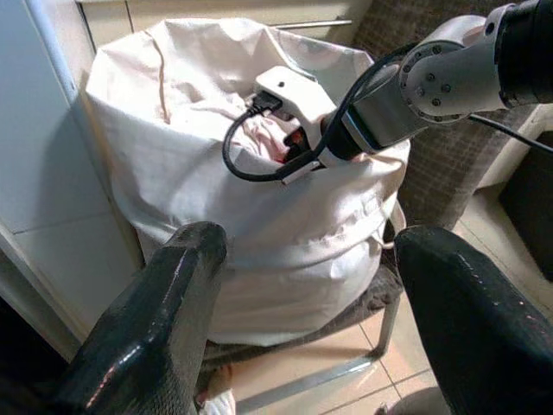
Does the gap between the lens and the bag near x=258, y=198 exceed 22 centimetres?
Yes.

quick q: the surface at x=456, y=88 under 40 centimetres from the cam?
Yes.

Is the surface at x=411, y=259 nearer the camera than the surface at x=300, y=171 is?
Yes.

